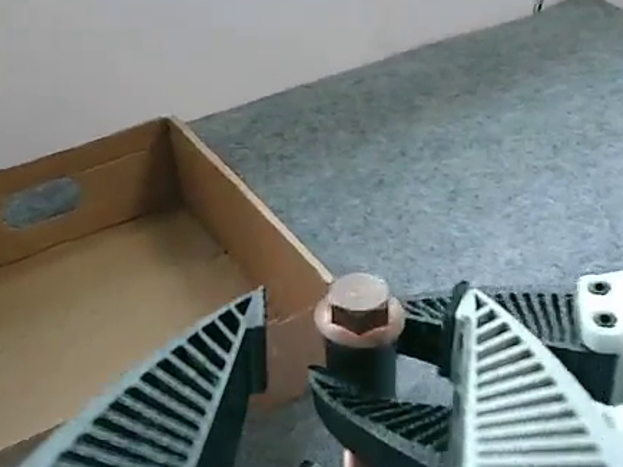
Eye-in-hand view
[request] dist the box at column 234, row 225 to point column 161, row 17?
(a) 8 inches (b) 4 inches (c) 6 inches (d) 11 inches
[reply] a
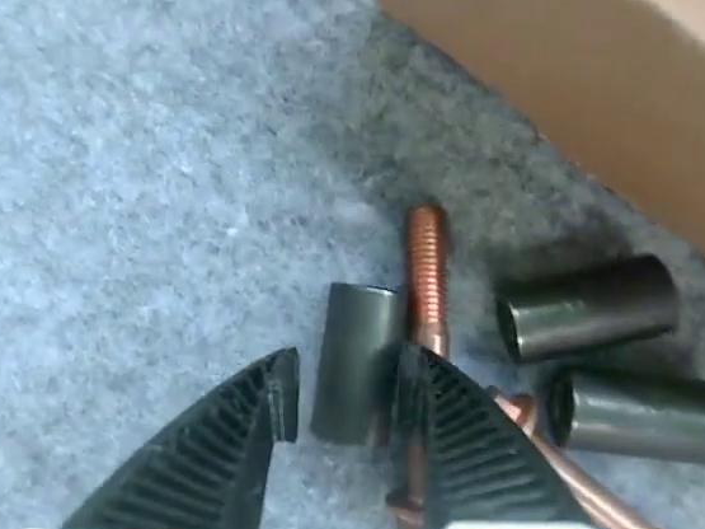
[request] dist the copper bolt at column 426, row 276 to point column 403, row 177?
[reply] 1 inch
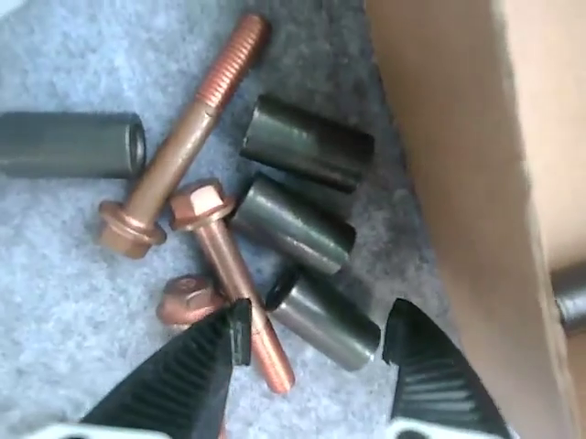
[request] dist point column 343, row 55 to the lone sleeve at column 74, row 143?
(a) 5 inches (b) 3 inches
[reply] b
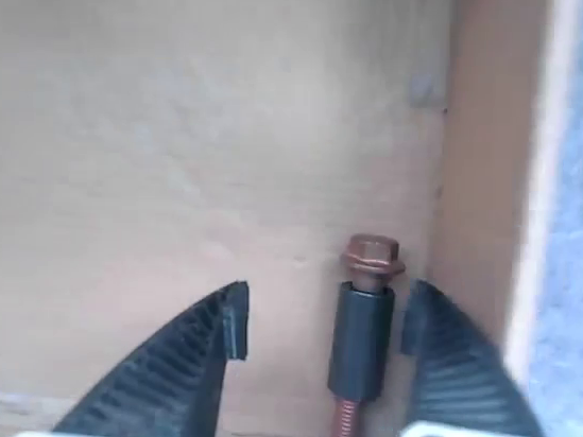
[request] dist the dark sleeve at column 360, row 343 to point column 432, row 141?
(a) 4 inches (b) 3 inches
[reply] b
